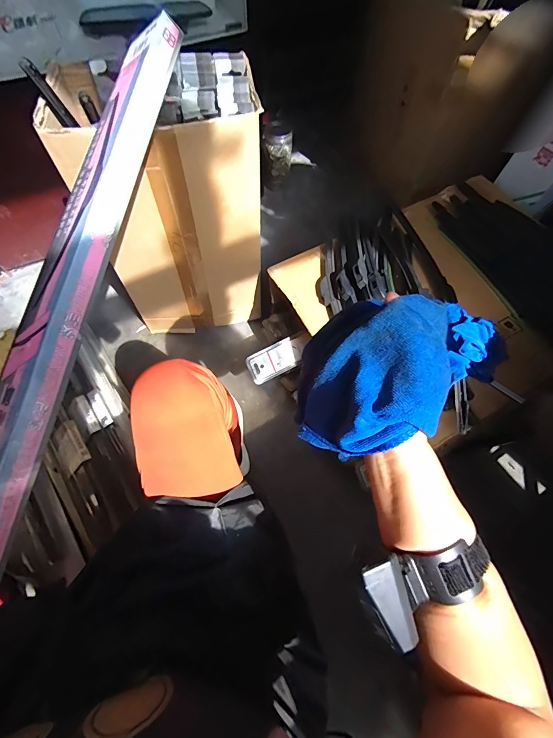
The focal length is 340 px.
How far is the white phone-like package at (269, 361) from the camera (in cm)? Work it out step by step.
Opposite edges: (249, 372), (295, 350)
Physical span ≈ 12.4 cm
Span in pixels = sqrt((295 - 249)^2 + (372 - 350)^2) = 51 px
Depth = focal length * physical span / span in pixels = 340 * 12.4 / 51 = 82.7 cm
